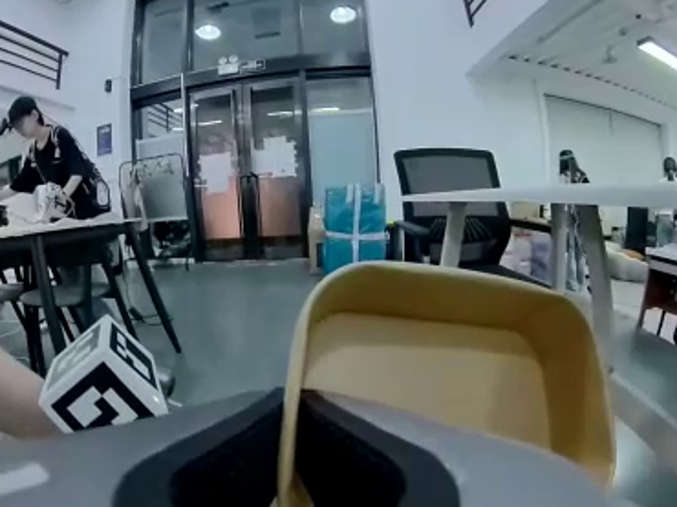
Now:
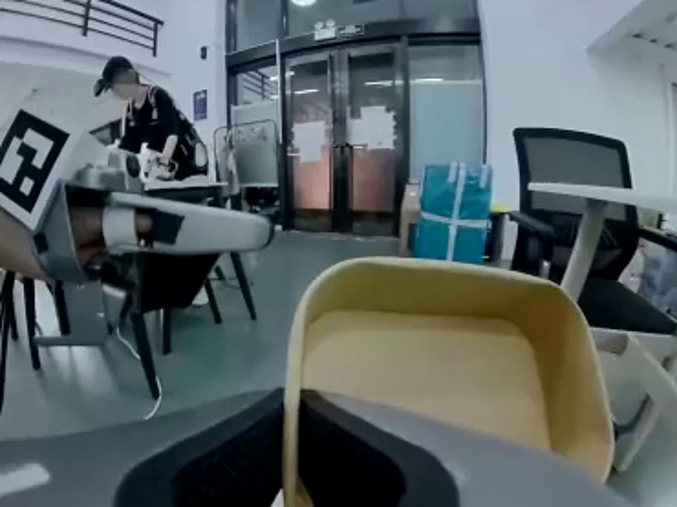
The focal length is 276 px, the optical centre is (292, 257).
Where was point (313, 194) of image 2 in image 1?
[223, 224]
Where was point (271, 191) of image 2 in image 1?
[181, 224]
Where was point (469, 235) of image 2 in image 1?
[370, 247]
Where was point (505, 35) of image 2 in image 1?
[394, 66]
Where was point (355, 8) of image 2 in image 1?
[257, 43]
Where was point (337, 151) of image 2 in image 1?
[243, 180]
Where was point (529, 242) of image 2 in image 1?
[415, 244]
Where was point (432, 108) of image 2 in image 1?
[329, 136]
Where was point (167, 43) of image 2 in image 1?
[71, 75]
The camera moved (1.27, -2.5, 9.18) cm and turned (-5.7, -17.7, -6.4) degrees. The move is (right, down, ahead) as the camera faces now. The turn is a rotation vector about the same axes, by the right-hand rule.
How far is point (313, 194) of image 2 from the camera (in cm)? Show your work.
Same point in image 1: (223, 224)
Lens distortion: small
With the camera's turn undone = (223, 224) rotated by (5.7, 17.7, 6.4) degrees = (315, 194)
Parallax in x = 315 - 313 = 2 px, too small to triangulate
Estimated depth: about 367.9 cm
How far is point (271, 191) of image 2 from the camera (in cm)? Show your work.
Same point in image 1: (181, 224)
Lens distortion: small
With the camera's turn undone = (181, 224) rotated by (5.7, 17.7, 6.4) degrees = (276, 192)
Parallax in x = 276 - 271 = 5 px, too small to triangulate
Estimated depth: about 394.2 cm
